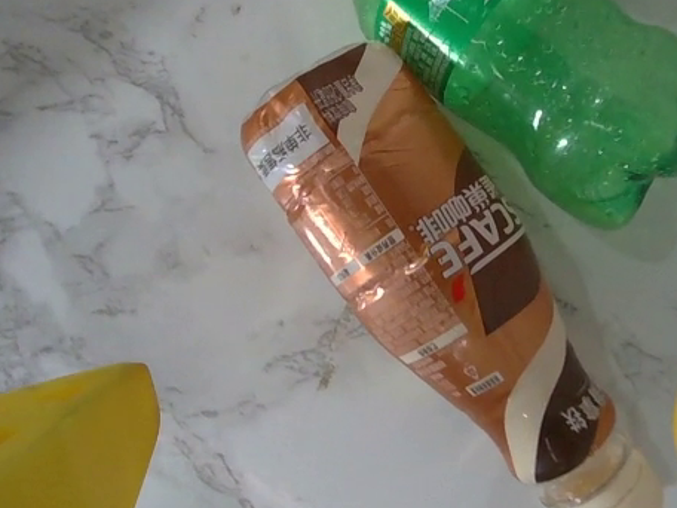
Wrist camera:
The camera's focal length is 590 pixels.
The brown-labelled plastic bottle at (428, 287) lies ahead of the gripper tips, along the gripper axis, by 2.4in.
